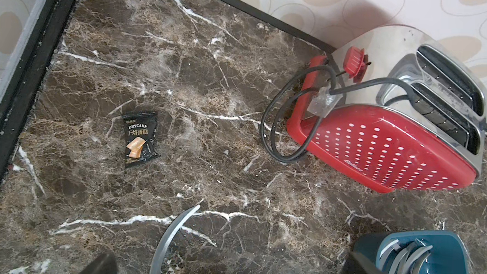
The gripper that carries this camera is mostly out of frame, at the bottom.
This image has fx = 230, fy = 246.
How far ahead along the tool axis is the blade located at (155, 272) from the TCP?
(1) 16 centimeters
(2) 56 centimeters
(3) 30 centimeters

1

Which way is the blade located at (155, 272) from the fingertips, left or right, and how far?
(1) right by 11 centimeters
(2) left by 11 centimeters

2

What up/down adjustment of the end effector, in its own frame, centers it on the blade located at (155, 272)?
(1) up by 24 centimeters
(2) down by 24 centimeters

2

